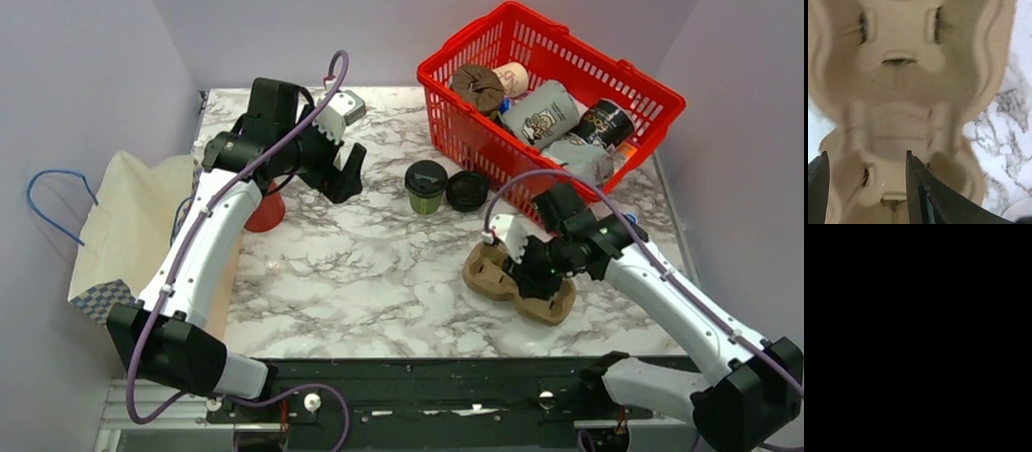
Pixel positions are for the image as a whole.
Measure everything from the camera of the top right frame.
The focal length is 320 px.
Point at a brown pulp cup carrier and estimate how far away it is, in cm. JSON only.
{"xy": [902, 30], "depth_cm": 19.4}
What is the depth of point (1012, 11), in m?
0.148
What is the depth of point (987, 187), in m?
0.275
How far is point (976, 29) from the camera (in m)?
0.156
